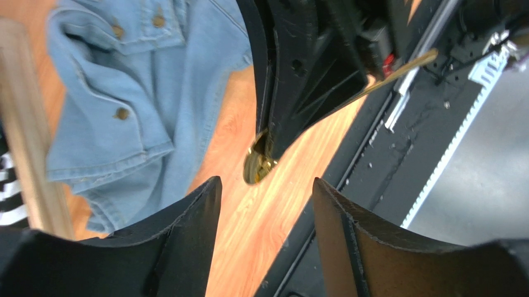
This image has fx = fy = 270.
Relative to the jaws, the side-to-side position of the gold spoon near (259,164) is 5 millimeters left.
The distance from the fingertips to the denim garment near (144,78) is 300 millimeters.
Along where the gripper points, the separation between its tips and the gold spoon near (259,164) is 28 millimeters.
